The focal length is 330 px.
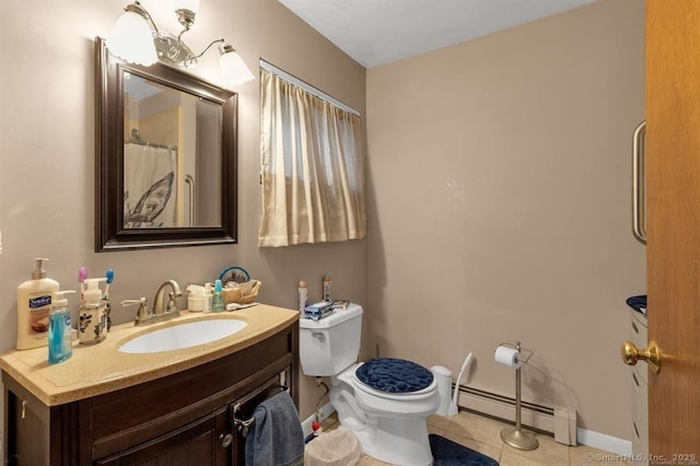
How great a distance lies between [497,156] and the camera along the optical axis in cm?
214

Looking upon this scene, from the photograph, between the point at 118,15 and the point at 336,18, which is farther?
the point at 336,18

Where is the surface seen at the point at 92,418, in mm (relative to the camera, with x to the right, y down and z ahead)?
(-553, 398, 715)

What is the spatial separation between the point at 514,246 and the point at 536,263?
0.16 metres

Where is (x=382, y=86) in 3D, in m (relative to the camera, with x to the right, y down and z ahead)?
(0.25, -1.12, 2.56)

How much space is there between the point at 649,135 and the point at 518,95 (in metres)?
1.52

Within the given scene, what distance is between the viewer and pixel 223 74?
1.44 meters

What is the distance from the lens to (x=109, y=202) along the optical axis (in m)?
1.14

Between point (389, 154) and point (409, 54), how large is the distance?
717 mm

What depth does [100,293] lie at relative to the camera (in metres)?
1.01

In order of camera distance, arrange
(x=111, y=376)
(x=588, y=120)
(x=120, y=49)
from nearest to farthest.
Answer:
(x=111, y=376), (x=120, y=49), (x=588, y=120)

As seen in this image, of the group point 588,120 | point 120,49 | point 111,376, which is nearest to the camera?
point 111,376

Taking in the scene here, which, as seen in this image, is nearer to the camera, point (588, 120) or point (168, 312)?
point (168, 312)

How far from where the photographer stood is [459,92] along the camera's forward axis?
226cm

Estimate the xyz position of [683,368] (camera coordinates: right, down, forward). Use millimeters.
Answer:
(594, 241, 594)

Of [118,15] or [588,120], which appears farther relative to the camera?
[588,120]

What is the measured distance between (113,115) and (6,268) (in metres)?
0.56

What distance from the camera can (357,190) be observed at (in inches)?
96.0

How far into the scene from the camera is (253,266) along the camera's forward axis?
1688 mm

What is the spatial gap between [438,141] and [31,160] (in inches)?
83.4

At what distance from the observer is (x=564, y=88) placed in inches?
76.9

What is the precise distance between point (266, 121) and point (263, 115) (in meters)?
0.04

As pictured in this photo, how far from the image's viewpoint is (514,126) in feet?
6.86
